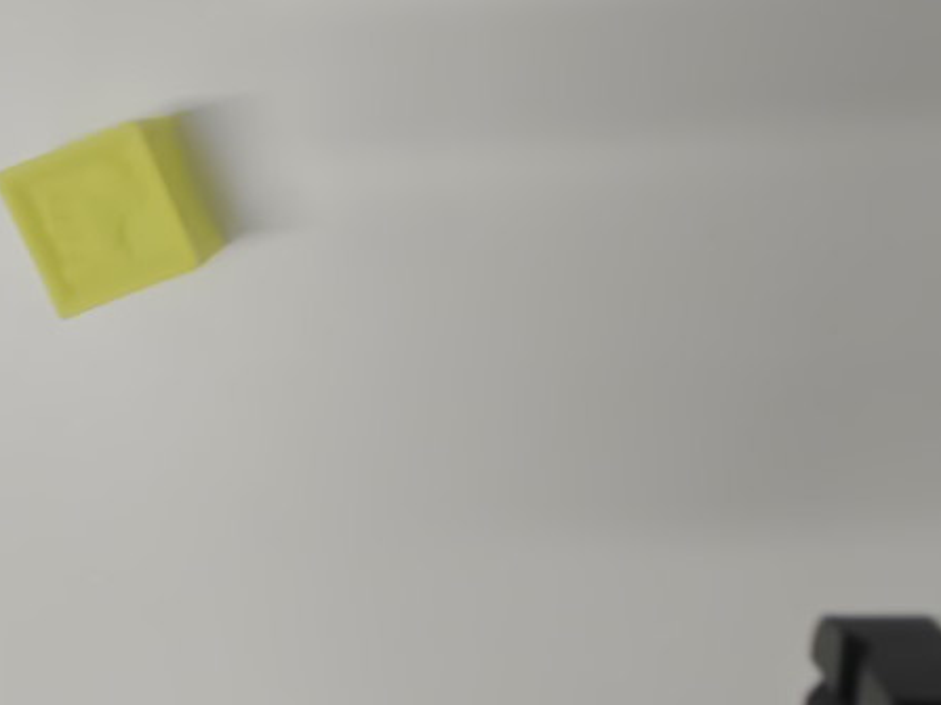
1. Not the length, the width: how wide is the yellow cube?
6.6 centimetres
